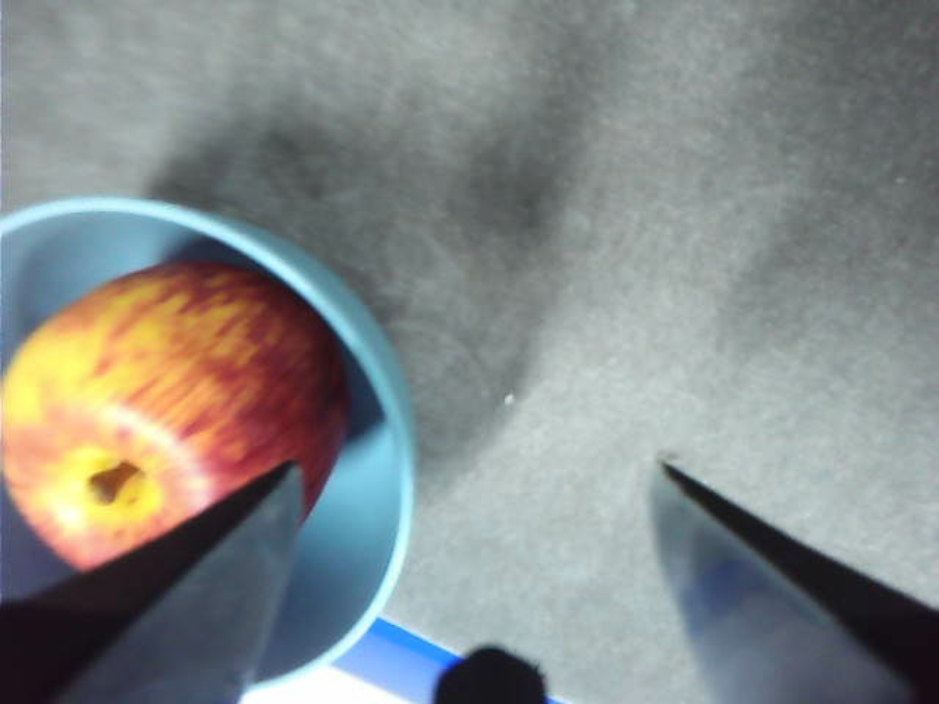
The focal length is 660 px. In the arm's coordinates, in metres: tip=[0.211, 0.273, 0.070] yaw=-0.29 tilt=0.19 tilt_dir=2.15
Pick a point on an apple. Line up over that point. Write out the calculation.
Apple: at (187, 377)
Spot straight below the gripper: (510, 387)
Offset right in the picture: about -0.058 m
Offset up in the picture: about 0.020 m
Picture right, in the arm's axes = (cos(yaw), sin(yaw)) = (cos(-0.29), sin(-0.29)) = (0.958, -0.286)
Picture up, in the arm's axes = (-sin(yaw), cos(yaw)) = (0.286, 0.958)
Move = offset right * picture right + offset up * picture up = -0.058 * (0.958, -0.286) + 0.020 * (0.286, 0.958) = (-0.050, 0.036) m
Goal = tip + move = (0.211, 0.273) + (-0.050, 0.036) = (0.161, 0.309) m
Distance to move = sqrt((-0.050)^2 + 0.036^2) = 0.062 m
Lined up before the move (within 0.02 m)? 0.062 >= 0.02, so no
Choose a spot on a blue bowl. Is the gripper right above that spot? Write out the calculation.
Blue bowl: at (69, 245)
Spot straight below the gripper: (510, 387)
Offset right in the picture: about -0.107 m
Offset up in the picture: about 0.041 m
Picture right, in the arm's axes = (cos(yaw), sin(yaw)) = (cos(-0.29), sin(-0.29)) = (0.958, -0.286)
Picture up, in the arm's axes = (-sin(yaw), cos(yaw)) = (0.286, 0.958)
Move = offset right * picture right + offset up * picture up = -0.107 * (0.958, -0.286) + 0.041 * (0.286, 0.958) = (-0.091, 0.070) m
Goal = tip + move = (0.211, 0.273) + (-0.091, 0.070) = (0.120, 0.343) m
Distance to move = sqrt((-0.091)^2 + 0.070^2) = 0.115 m
Lined up (within 0.02 m)? 0.115 >= 0.02, so no
